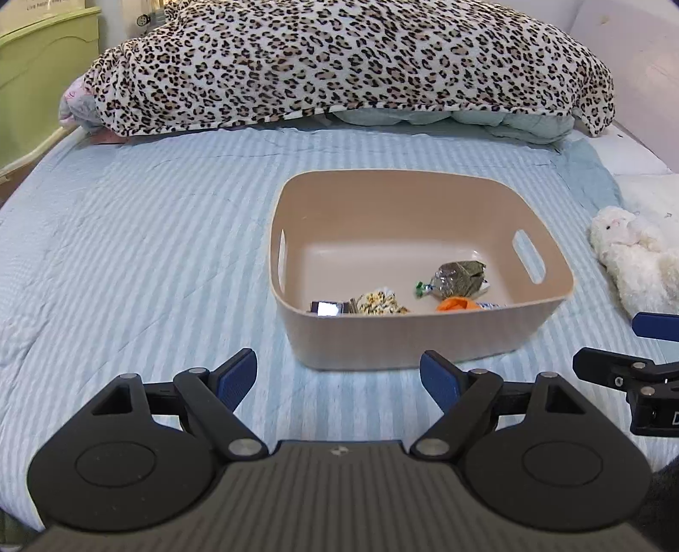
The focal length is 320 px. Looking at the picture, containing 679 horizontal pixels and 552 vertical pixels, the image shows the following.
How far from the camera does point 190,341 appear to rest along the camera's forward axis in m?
0.32

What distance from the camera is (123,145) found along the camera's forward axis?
0.65m

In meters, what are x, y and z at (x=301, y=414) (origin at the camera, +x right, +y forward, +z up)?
(-0.037, 0.284, -0.132)

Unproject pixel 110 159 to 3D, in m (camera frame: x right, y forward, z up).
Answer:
(-0.570, 0.603, 0.291)

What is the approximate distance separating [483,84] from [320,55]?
36.6 cm

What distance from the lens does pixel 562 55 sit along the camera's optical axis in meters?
0.49

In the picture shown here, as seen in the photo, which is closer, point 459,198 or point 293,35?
point 459,198

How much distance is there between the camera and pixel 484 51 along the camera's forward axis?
51.8 cm

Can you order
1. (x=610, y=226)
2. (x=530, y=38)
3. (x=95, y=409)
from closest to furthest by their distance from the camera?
(x=95, y=409)
(x=610, y=226)
(x=530, y=38)

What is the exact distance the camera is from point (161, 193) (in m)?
0.50

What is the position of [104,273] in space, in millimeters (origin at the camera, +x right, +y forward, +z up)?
(-343, 375, 4)

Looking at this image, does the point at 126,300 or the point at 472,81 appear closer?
the point at 126,300

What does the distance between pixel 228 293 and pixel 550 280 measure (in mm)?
373

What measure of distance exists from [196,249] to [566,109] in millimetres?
868

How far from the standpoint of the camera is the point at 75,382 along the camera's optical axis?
0.882 feet

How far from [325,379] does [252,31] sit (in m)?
0.70

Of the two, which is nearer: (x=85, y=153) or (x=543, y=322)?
(x=543, y=322)

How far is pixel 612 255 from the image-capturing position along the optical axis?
370 mm

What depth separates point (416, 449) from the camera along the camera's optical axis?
0.194ft

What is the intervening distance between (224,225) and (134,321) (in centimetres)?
19.1

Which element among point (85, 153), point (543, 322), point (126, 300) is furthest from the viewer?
point (85, 153)

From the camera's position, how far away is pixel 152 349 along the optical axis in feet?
1.02

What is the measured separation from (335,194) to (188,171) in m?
0.35
